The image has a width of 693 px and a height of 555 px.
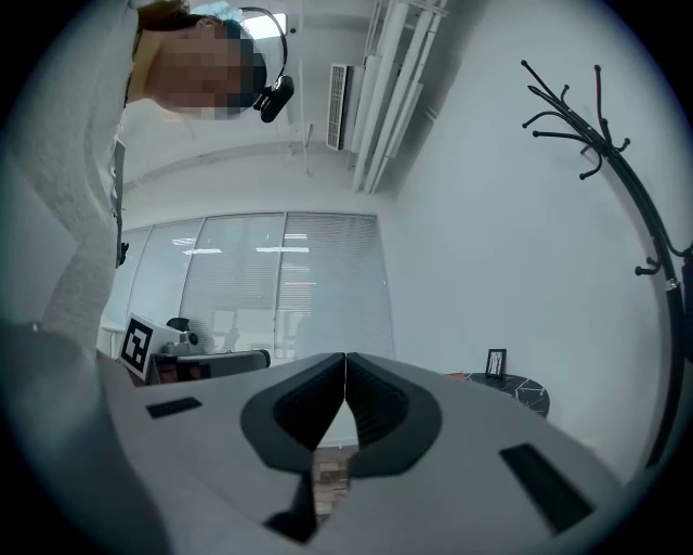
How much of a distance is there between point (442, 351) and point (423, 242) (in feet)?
3.19

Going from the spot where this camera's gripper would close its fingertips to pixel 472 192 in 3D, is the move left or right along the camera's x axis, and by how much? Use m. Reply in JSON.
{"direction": "right", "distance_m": 0.797}

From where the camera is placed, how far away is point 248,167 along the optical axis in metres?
1.91

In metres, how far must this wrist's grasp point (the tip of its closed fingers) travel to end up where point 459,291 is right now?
1.18

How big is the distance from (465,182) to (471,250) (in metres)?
0.46

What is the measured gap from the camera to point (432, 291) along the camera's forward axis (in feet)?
4.29

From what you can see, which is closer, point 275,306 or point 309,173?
point 275,306

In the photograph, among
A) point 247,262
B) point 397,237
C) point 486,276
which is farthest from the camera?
point 397,237

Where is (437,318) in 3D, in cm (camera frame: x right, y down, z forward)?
(75.2, 36.7, 121.9)

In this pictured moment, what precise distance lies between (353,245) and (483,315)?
1308 millimetres

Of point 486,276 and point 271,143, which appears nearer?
point 486,276

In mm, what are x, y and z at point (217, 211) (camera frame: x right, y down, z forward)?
(-1601, -763, 1621)

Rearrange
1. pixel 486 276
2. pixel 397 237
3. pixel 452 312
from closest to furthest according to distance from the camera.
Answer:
pixel 486 276 < pixel 452 312 < pixel 397 237

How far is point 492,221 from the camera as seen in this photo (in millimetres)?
701

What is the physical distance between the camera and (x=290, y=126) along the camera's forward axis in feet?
5.09

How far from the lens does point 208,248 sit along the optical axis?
57.27 inches

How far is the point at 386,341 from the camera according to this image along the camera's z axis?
1.43m

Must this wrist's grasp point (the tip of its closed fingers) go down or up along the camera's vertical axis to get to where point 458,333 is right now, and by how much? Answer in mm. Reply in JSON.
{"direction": "down", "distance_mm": 364}

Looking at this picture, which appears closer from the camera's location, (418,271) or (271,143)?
(418,271)

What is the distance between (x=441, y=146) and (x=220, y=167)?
2.92 m

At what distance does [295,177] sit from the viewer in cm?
192.5

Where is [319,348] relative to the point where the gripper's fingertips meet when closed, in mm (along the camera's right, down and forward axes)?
(-227, 593, 1216)

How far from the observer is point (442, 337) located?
44.97 inches

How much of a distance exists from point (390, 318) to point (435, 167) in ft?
4.67

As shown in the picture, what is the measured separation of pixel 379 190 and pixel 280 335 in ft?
6.82

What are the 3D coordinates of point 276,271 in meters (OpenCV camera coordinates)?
(-0.673, -0.021, 1.484)

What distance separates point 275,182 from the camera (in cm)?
185.8
